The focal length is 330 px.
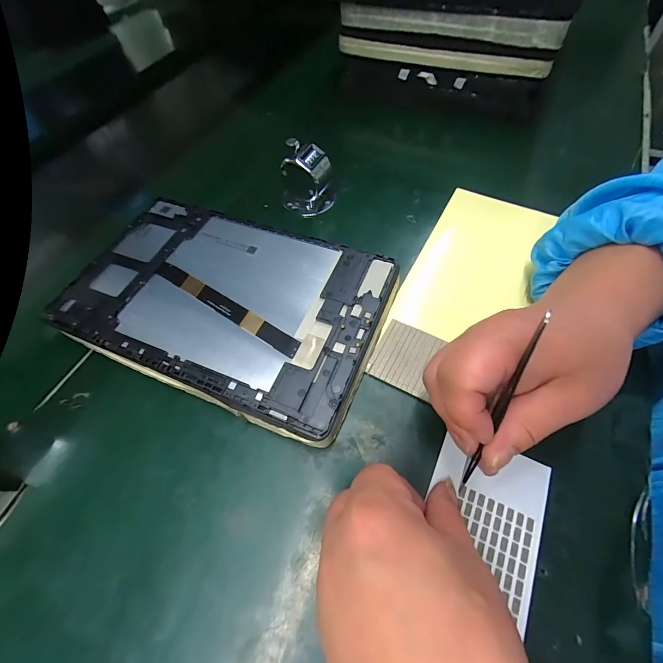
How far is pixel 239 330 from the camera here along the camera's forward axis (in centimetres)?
23.6

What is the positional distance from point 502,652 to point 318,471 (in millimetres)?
122

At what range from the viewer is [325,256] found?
0.276 m

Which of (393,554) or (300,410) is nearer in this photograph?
(393,554)

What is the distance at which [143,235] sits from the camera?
292 mm

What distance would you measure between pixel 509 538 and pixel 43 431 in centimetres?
30.7

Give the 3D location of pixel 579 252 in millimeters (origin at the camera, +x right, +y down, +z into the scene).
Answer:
(172, -54, 225)

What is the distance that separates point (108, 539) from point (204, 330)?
140mm

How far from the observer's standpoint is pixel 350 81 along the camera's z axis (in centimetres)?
44.5

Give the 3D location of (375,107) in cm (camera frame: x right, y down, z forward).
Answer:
(6.2, -31.3, 45.5)

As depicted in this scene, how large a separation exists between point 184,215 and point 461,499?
31.7cm

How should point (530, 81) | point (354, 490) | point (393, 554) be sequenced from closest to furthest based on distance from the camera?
point (393, 554), point (354, 490), point (530, 81)

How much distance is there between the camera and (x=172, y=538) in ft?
0.643

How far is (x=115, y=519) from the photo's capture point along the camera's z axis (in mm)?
203

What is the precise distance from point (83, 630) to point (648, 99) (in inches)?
29.41

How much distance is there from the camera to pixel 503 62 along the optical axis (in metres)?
0.358

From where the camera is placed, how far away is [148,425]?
0.229m

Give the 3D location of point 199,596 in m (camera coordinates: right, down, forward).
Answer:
(-0.073, 0.147, 0.181)

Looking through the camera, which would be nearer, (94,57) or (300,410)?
(300,410)

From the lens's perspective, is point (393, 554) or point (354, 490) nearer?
point (393, 554)

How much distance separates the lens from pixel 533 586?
0.172m

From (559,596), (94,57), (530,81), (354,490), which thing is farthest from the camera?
(94,57)

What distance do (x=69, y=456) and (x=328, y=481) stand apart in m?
0.176
